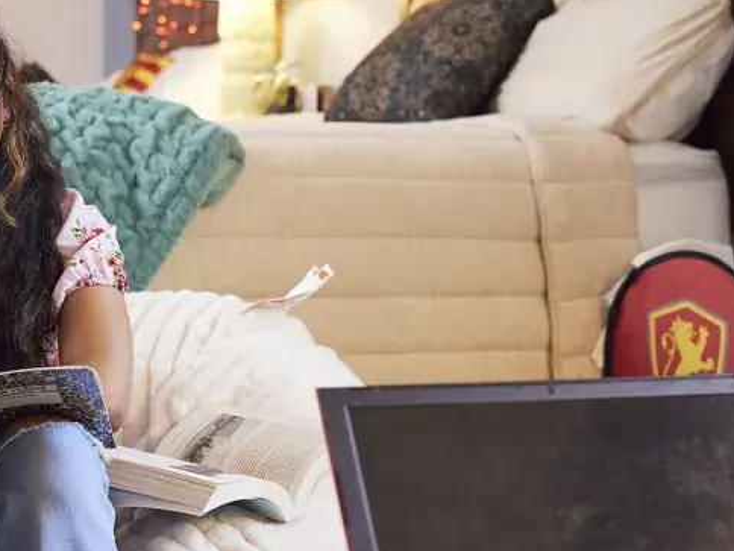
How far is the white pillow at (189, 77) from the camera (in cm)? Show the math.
Edges: (213, 43), (213, 120)
True size ≈ 24.4 cm
Apparent size = 120 − 43 = 77 px
Focal length ≈ 1230 px
Distance = focal length × true size / apparent size = 1230 × 24.4 / 77 = 389.8 cm
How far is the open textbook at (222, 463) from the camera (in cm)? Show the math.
Edges: (107, 456), (326, 470)
True size ≈ 25.0 cm
Apparent size = √((326 − 107)² + (470 − 456)²) = 219 px
Distance = focal length × true size / apparent size = 1230 × 25.0 / 219 = 140.4 cm
